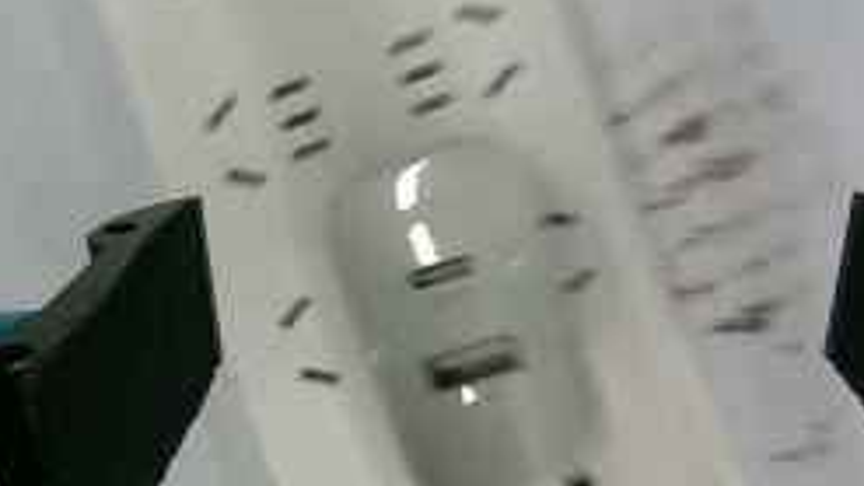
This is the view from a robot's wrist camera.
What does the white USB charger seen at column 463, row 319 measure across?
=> Roughly 40 mm
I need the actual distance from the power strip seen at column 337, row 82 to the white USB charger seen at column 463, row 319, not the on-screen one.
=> Roughly 52 mm
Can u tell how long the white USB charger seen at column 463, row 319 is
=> Roughly 67 mm
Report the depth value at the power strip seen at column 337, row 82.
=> Roughly 148 mm
